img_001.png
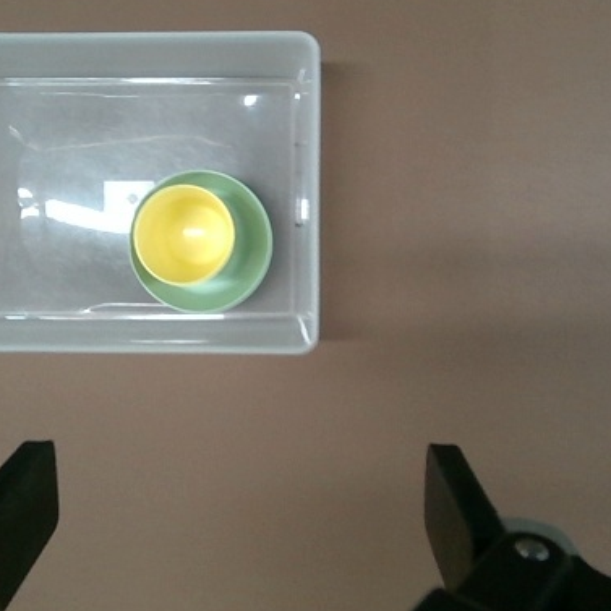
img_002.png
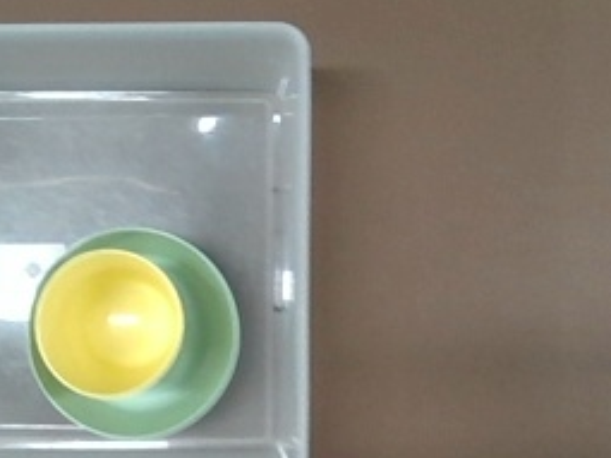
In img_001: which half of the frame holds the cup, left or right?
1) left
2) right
1) left
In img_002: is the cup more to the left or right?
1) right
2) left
2) left
